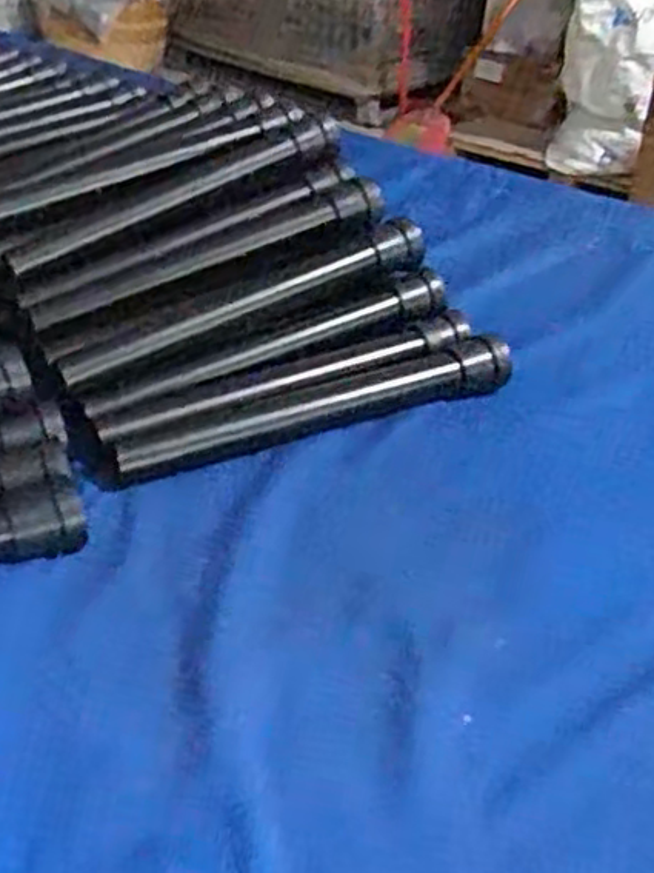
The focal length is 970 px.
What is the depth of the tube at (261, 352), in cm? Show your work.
Edge pixels: (86, 415), (442, 284)
Real size: about 23.1 cm
Size in the image = sqrt((442 - 86)^2 + (415 - 284)^2) = 379 px
Distance = focal length * real size / size in the image = 970 * 23.1 / 379 = 59.1 cm
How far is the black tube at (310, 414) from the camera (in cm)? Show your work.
Edge pixels: (115, 469), (511, 354)
Real size: about 23.4 cm
Size in the image = sqrt((511 - 115)^2 + (469 - 354)^2) = 412 px
Distance = focal length * real size / size in the image = 970 * 23.4 / 412 = 55.1 cm
